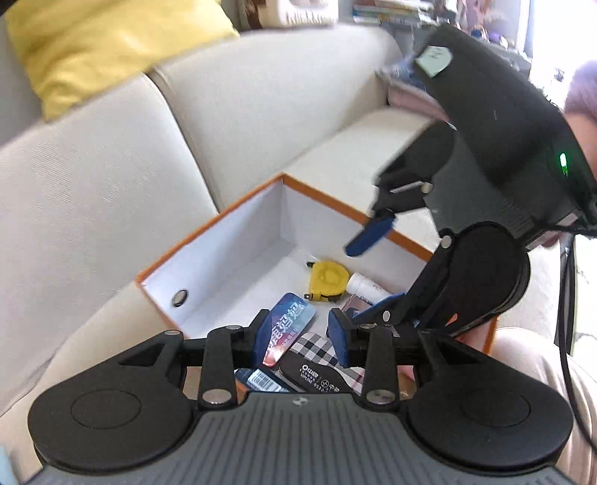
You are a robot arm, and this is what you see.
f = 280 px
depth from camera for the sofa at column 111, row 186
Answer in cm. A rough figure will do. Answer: 34 centimeters
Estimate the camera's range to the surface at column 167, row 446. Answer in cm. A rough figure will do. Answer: 4 centimeters
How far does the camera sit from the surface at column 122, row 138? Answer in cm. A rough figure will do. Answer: 34 centimeters
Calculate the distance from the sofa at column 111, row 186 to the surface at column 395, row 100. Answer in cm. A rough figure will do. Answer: 83 centimeters
